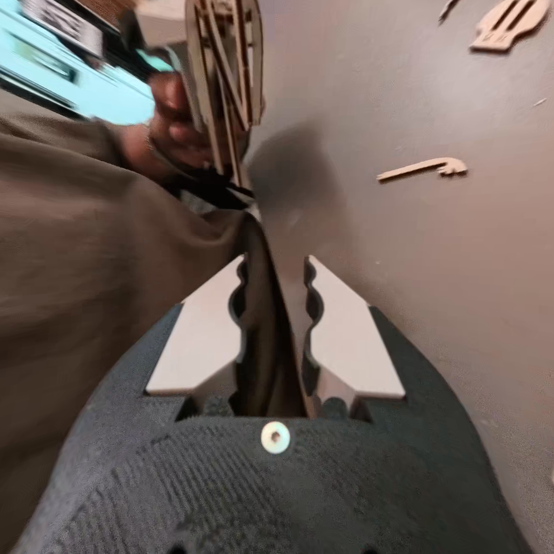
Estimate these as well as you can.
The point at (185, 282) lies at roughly 22 centimetres from the camera.
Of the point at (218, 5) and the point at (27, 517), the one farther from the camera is the point at (27, 517).
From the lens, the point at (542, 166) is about 10 centimetres away.
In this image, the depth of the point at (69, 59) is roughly 334 centimetres.
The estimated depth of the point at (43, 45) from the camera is 319 centimetres.
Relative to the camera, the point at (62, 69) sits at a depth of 333 centimetres.
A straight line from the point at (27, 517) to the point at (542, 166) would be 32 centimetres long.
